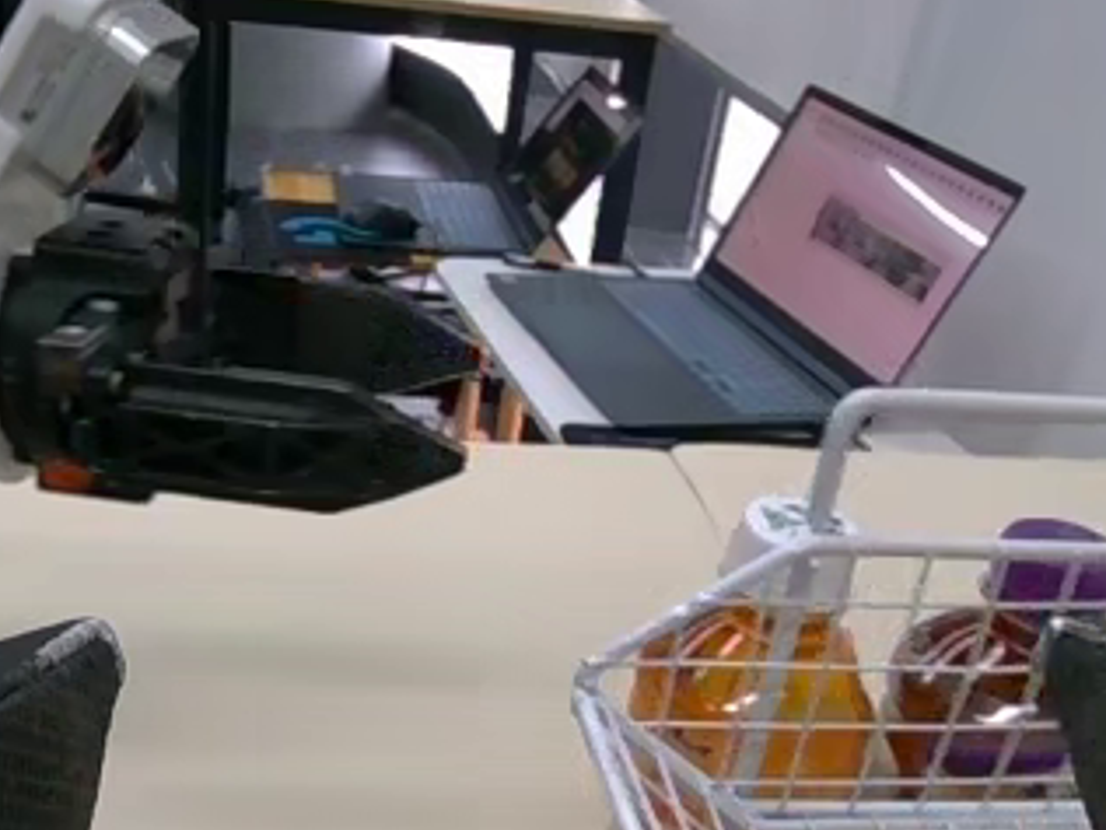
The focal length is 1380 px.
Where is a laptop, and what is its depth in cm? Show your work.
Location: (866, 222)
Endpoints: (584, 395), (976, 162)
Apparent size = √((976 - 584)² + (395 - 162)²) = 456 px
True size ≈ 36.1 cm
Distance = focal length · true size / apparent size = 1380 · 36.1 / 456 = 109.2 cm
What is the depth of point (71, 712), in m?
0.091
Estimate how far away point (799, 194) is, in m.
1.221
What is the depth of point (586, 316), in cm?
119.5
